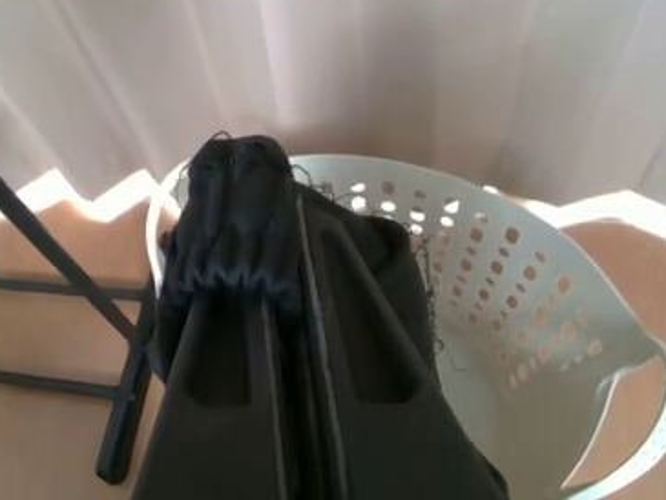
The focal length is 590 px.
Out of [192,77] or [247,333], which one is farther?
[192,77]

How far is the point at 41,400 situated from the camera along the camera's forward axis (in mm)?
872

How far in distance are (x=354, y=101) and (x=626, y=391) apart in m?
0.474

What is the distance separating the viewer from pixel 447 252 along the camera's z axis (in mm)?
756

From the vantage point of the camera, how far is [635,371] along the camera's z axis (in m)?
0.561

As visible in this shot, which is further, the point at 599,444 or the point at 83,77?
the point at 83,77

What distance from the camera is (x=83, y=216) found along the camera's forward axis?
1.058 metres

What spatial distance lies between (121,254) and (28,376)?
255mm

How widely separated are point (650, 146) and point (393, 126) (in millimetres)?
326

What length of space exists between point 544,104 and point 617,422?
1.315 ft

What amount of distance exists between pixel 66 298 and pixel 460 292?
2.082 ft

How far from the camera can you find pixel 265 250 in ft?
0.295

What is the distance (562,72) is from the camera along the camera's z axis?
0.735 m

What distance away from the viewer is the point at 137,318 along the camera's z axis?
923mm

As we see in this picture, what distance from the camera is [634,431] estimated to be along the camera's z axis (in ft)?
1.719

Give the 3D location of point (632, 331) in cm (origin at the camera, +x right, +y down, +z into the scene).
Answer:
(25.1, 6.9, 55.5)

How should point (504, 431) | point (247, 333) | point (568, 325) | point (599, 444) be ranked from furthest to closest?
point (504, 431), point (568, 325), point (599, 444), point (247, 333)

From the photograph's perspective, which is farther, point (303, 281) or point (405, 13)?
point (405, 13)

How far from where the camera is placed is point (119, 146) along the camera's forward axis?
3.222 ft

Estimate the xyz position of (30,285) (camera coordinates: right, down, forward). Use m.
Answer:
(-0.523, 0.062, 0.966)

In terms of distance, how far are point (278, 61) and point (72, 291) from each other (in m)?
0.535

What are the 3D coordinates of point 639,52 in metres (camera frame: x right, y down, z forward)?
(0.327, -0.215, 0.702)

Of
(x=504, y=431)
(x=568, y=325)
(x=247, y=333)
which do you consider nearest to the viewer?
(x=247, y=333)
